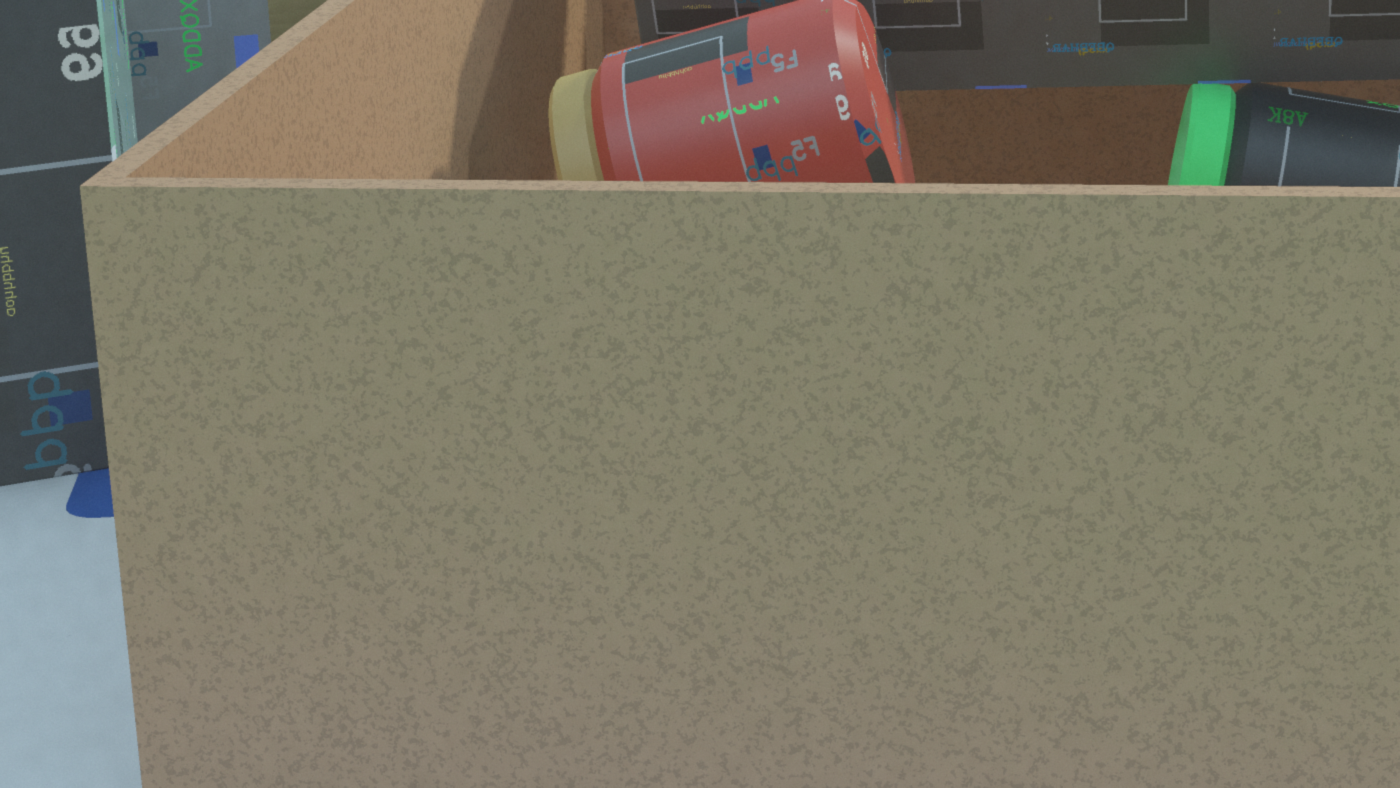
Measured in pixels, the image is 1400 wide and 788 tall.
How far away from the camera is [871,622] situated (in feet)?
2.362

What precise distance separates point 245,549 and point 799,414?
141 millimetres

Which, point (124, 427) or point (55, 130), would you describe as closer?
point (124, 427)

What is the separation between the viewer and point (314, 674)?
748mm

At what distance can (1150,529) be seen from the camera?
2.301ft

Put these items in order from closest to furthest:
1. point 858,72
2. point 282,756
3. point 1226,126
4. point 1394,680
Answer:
1. point 1394,680
2. point 282,756
3. point 858,72
4. point 1226,126

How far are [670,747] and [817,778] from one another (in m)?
0.036

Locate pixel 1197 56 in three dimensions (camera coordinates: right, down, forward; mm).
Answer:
(172, -116, 1052)

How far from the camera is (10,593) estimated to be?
3.052ft

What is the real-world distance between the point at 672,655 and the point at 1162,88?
60.1cm

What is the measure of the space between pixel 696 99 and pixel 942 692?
312mm

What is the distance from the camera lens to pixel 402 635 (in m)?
0.741

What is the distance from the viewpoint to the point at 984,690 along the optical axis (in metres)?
0.721

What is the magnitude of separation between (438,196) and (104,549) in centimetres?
30.4

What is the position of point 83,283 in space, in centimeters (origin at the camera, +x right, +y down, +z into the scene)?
(-20.4, -3.7, 100.9)

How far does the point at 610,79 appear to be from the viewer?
0.997 meters

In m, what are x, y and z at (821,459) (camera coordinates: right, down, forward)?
(0.028, 0.015, 0.709)

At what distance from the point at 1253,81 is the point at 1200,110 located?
0.026 metres

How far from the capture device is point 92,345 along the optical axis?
1.016m

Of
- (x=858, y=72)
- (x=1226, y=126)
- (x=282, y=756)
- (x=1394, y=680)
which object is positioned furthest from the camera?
(x=1226, y=126)

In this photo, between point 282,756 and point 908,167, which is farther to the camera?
point 908,167

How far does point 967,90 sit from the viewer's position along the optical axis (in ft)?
4.197

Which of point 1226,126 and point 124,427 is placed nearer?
point 124,427
